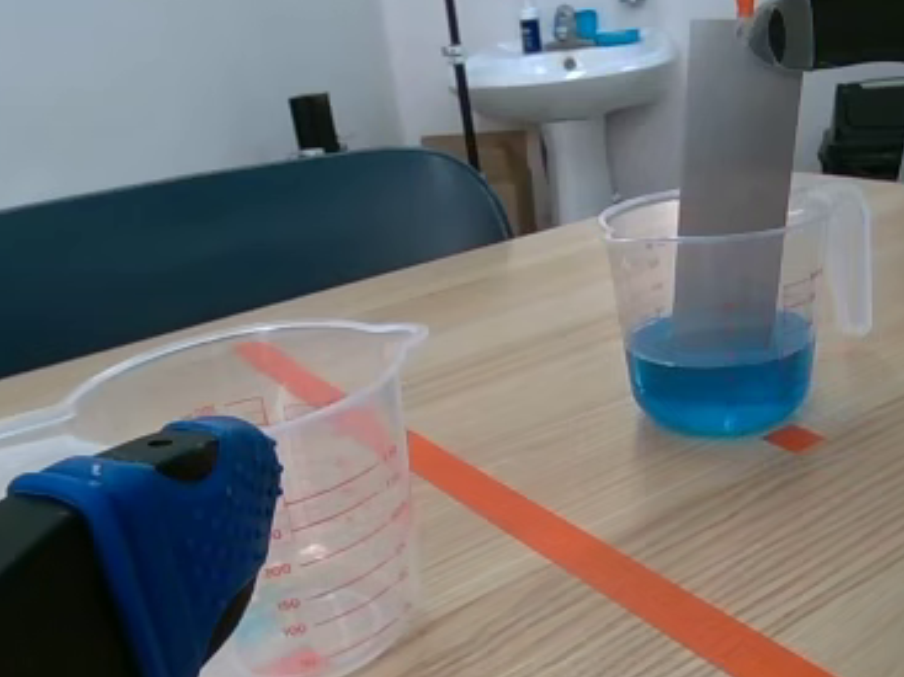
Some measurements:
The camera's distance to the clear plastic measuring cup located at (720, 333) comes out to 36.9cm.
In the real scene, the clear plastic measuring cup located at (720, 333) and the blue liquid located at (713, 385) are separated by 2.2cm, point to point.
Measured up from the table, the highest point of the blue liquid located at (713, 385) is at 4.3cm.
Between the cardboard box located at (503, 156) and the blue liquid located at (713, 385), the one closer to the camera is the blue liquid.
